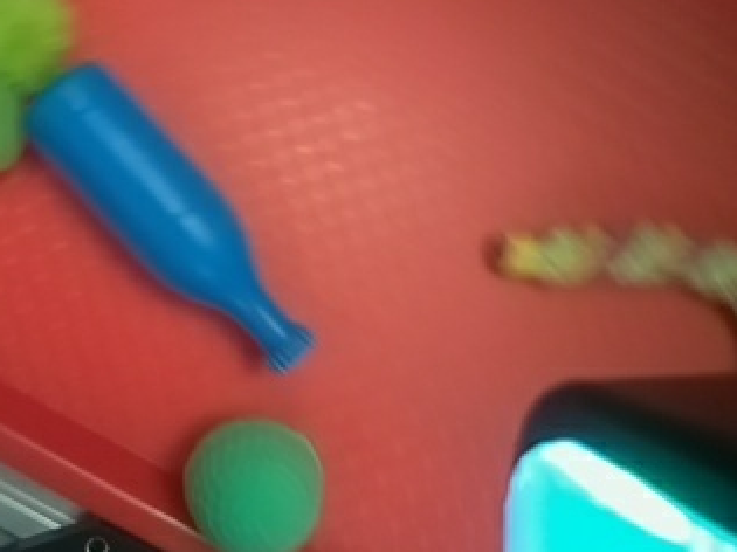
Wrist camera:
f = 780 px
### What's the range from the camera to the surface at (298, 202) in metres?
0.252

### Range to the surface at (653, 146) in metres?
0.282

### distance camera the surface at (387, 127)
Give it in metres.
0.258

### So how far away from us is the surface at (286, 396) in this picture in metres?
0.253

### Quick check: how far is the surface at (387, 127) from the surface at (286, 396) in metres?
0.094

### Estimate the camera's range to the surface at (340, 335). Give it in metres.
0.257

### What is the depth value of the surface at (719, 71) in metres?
0.288

